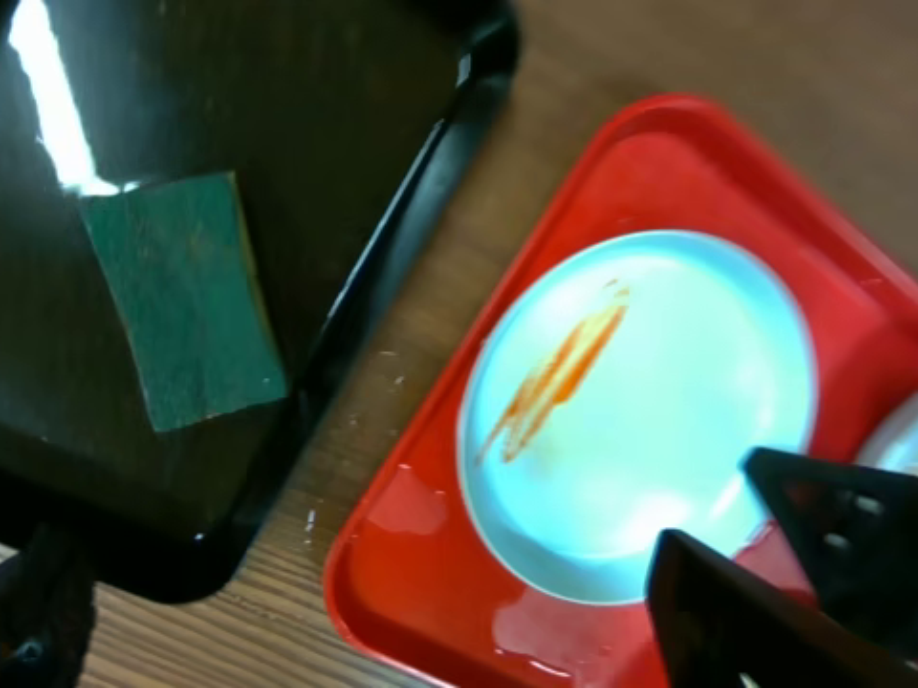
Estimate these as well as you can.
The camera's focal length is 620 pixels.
<question>Should the camera pan right to bring the green sponge to the centre of the shot?</question>
<answer>no</answer>
<question>To push the green sponge aside, should the gripper travel along the right or left part of the frame?</question>
<answer>left</answer>
